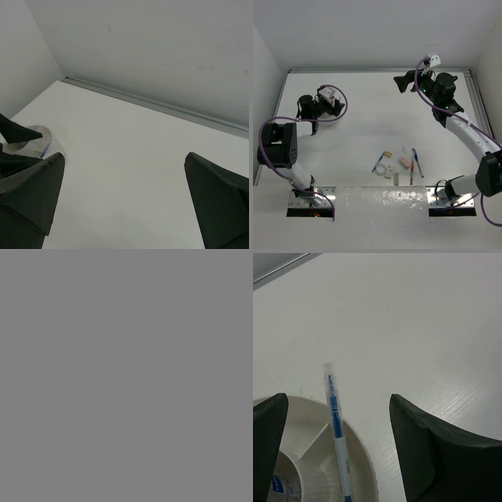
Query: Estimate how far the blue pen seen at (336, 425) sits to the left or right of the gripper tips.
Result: Left 0.001 metres
